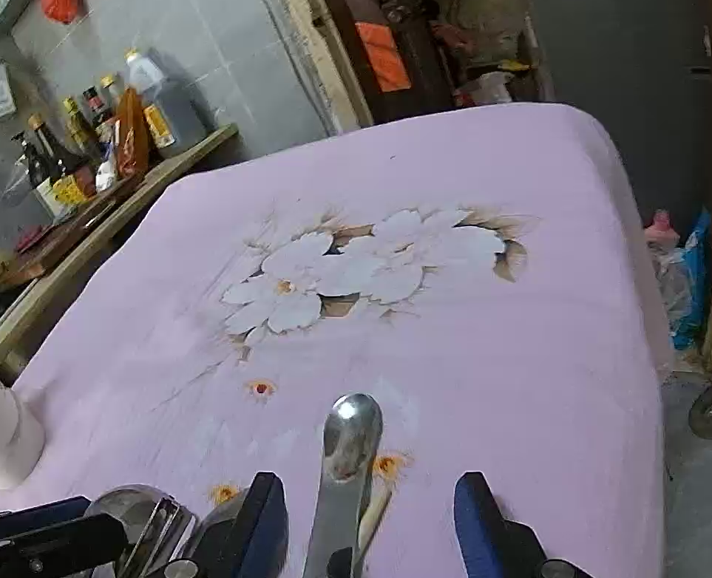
Looking through the camera, the point at (594, 20) is about seventy-eight centimetres away.
Between the point at (48, 142) and the point at (476, 561), the one that lies farther from the camera is the point at (48, 142).
The distance between the lens and the point at (172, 399) is twenty-two centimetres.
The distance between the camera and the point at (297, 292) comes out to twenty-six centimetres.
In this image, the depth of the point at (671, 305) is roughly eighty-nine centimetres.
From the lens, the point at (669, 114) is about eighty-four centimetres away.
A string stretched from the point at (48, 142) to the point at (172, 399) would measure ninety-two centimetres.
